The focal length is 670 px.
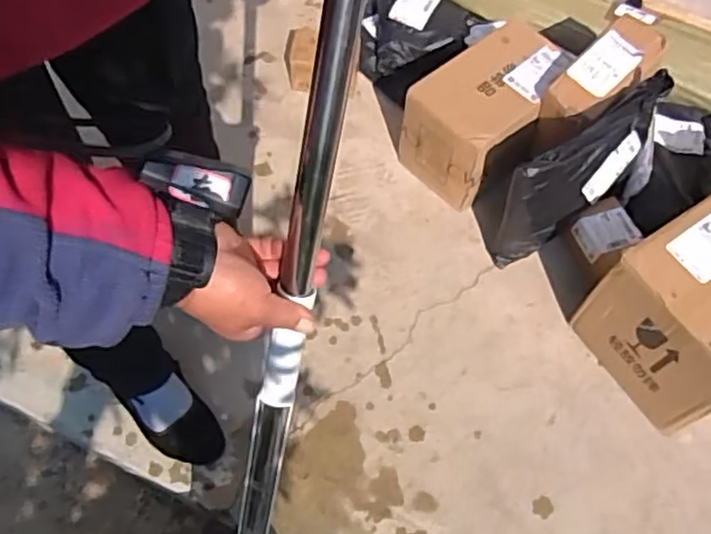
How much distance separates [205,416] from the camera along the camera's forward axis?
3.308ft

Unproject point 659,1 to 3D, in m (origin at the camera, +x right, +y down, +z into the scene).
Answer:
(0.617, -0.538, 1.351)

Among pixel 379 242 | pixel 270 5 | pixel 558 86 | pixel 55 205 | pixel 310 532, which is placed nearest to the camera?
pixel 55 205

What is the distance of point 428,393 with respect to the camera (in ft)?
3.446

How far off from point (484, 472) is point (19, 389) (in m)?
0.718

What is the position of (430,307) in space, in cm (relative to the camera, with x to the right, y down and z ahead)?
(12.9, 7.0, 113.3)

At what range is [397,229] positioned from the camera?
1223mm

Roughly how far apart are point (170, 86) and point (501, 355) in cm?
65.2

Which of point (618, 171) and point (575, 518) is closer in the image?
point (575, 518)

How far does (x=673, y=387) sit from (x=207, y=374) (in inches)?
27.81

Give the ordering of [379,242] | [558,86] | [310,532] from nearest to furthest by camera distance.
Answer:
[310,532]
[558,86]
[379,242]

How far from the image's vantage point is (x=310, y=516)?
965 millimetres

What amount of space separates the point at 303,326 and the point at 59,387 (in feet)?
2.277

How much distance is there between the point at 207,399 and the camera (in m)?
1.037

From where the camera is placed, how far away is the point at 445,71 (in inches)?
45.54

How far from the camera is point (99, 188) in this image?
0.398 m

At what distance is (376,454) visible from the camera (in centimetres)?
100.8

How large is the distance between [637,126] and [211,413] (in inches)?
31.65

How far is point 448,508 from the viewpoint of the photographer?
0.975 metres

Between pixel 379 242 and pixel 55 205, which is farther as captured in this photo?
pixel 379 242

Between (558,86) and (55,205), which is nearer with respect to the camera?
(55,205)

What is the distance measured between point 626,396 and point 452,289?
1.100 ft

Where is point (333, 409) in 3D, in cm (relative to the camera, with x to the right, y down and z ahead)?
(-3.4, 22.4, 104.4)
